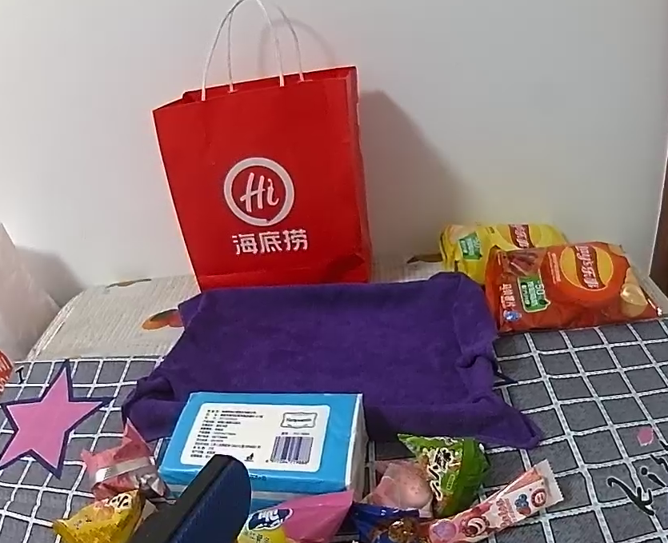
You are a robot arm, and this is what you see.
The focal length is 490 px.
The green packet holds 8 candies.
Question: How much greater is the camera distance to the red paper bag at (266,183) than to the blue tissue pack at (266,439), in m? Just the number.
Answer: 0.197

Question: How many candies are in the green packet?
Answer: The green packet holds 8 candies.

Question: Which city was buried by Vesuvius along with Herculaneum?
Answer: Pompeii was buried by Vesuvius in AD 79.

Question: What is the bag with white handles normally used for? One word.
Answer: Carrying

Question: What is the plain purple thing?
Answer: A purple cloth

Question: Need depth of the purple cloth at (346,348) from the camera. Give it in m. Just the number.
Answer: 0.529

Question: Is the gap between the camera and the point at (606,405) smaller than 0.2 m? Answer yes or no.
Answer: No

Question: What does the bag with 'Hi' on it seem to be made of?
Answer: Thick paper

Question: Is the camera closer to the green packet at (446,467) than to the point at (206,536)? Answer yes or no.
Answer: No

